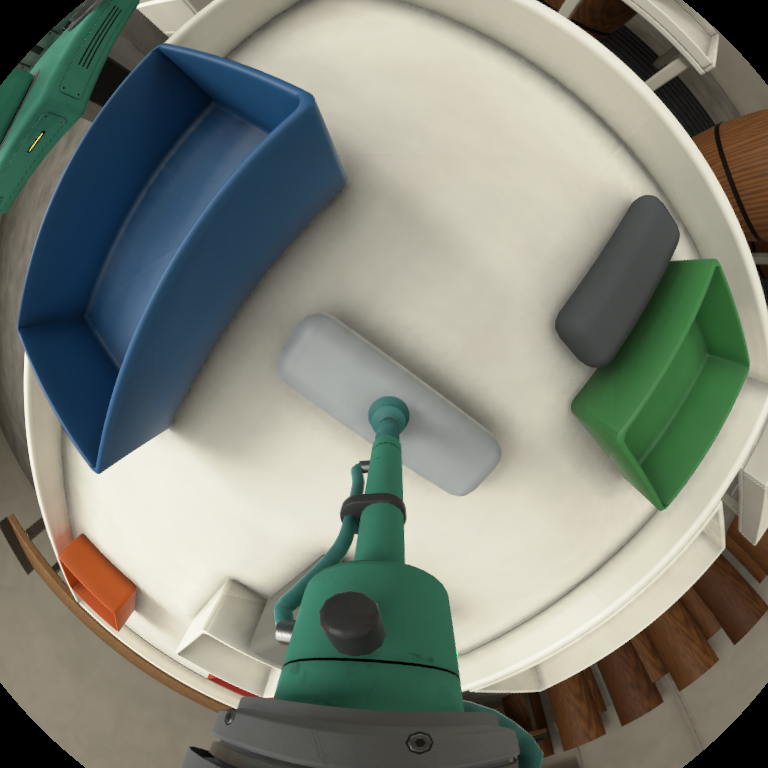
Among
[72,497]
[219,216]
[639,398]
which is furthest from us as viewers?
[72,497]

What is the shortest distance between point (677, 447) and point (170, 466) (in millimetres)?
678

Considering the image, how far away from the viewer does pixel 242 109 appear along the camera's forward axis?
175 mm

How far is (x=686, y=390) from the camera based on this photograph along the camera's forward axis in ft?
0.831

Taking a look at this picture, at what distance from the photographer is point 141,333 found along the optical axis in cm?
14.2

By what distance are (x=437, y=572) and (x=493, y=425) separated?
0.229m

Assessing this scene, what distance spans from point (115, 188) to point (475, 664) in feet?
3.099

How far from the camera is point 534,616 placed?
375 millimetres

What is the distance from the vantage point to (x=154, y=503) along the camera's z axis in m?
0.343

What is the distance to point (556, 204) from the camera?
222 mm

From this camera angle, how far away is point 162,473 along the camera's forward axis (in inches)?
12.76

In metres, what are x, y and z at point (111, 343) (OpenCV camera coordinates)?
(-0.364, -0.054, 0.269)

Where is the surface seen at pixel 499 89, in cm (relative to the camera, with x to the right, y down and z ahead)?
(12.7, -32.3, 18.6)

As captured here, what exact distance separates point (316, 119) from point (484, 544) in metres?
0.451

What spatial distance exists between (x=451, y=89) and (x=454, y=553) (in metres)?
0.551

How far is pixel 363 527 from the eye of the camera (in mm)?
100

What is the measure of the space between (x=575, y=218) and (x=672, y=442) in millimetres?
307

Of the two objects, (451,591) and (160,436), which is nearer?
(160,436)

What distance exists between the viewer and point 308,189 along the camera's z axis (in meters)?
0.184

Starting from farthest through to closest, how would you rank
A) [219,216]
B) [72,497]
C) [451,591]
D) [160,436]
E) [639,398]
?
1. [72,497]
2. [451,591]
3. [160,436]
4. [639,398]
5. [219,216]

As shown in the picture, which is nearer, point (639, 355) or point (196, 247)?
point (196, 247)

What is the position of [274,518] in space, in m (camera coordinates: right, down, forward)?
(-0.139, 0.171, 0.328)

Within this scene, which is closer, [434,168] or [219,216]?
[219,216]
